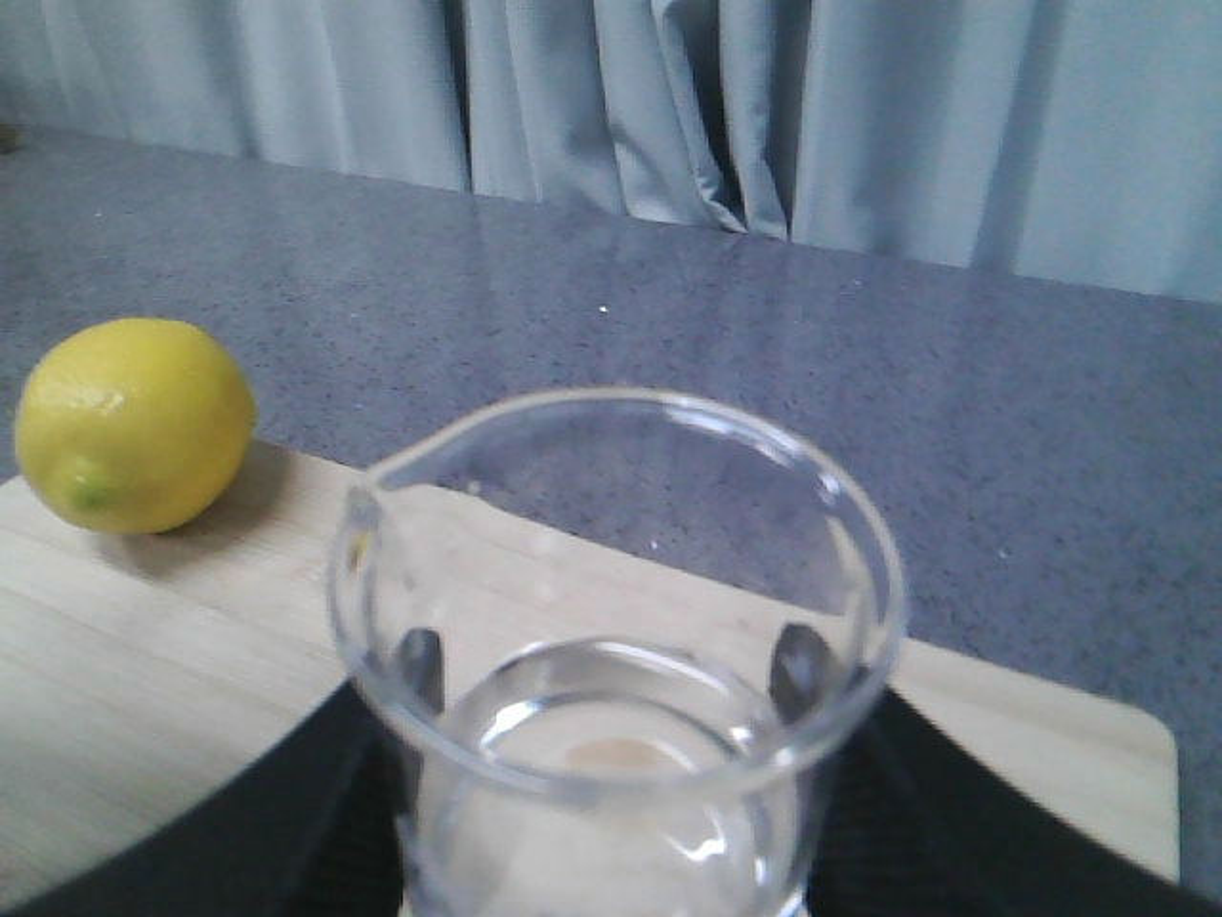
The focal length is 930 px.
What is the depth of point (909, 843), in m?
0.071
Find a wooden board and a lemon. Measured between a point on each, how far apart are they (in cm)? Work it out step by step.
Wooden board: pixel (163, 658), depth ~ 26.8 cm
Lemon: pixel (134, 425), depth ~ 27.8 cm
Gap in the image plane ~ 6.8 cm
Depth gap = 27.8 - 26.8 = 1.0 cm
Straight-line distance = sqrt(gap in the image plane**2 + depth gap**2) = sqrt(6.8**2 + 1.0**2) = 6.9 cm
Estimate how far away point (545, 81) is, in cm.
58.7
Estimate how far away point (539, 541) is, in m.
0.119
